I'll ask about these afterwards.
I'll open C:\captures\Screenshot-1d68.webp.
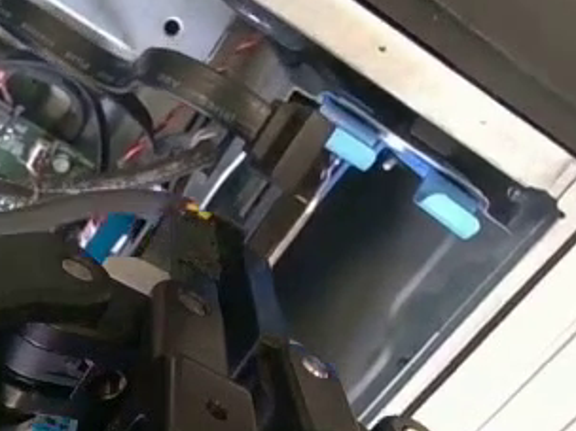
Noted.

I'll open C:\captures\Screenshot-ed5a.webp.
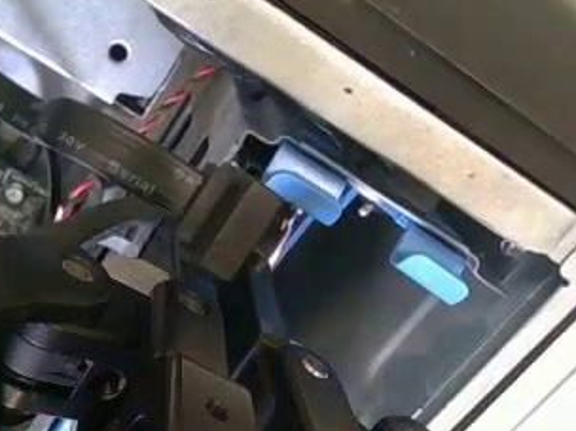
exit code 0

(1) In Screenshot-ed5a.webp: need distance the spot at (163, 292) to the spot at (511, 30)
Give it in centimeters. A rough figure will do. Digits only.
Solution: 7
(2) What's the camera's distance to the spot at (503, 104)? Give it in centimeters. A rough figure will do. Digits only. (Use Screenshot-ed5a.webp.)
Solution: 14
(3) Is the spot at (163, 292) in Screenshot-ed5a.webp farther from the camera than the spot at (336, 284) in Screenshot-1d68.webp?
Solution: no
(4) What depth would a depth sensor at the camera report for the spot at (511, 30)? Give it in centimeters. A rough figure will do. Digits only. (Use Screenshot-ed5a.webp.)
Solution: 13
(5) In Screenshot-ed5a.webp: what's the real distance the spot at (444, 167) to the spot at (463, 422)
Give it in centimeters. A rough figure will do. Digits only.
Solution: 6
